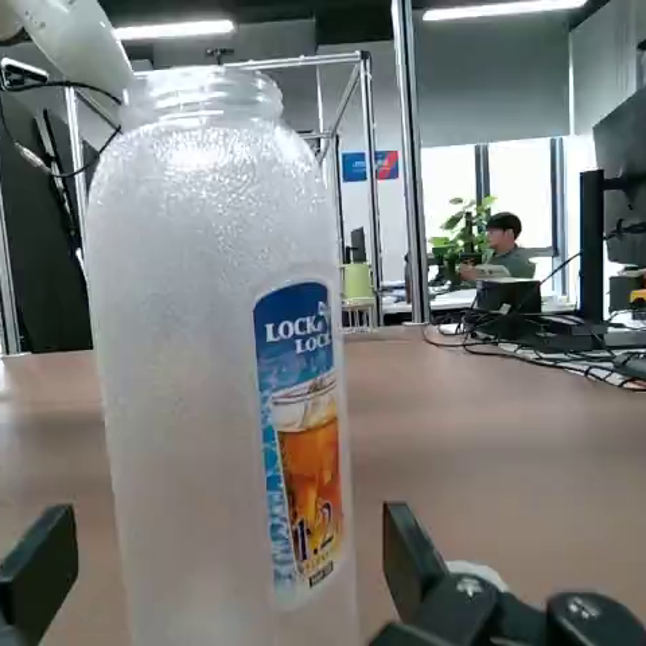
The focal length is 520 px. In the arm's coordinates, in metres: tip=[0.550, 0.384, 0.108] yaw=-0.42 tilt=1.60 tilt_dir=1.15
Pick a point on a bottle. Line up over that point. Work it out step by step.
Bottle: at (221, 337)
Going straight down, the gripper lands at: (234, 507)
Gap right in the image ≈ 0.001 m
Gap up in the image ≈ 0.001 m
Image right, in the arm's axes = (cos(yaw), sin(yaw)) = (cos(-0.42), sin(-0.42)) = (0.913, -0.408)
Image up, in the arm's axes = (-sin(yaw), cos(yaw)) = (0.408, 0.913)
Move = gap right × image right + gap up × image up = 0.001 × (0.913, -0.408) + 0.001 × (0.408, 0.913) = (0.001, 0.001) m
Target = tip + move = (0.550, 0.384) + (0.001, 0.001) = (0.551, 0.385) m
Distance to move = √(0.001² + 0.001²) = 0.001 m
Lined up already (within 0.02 m)? 0.001 < 0.02, so yes
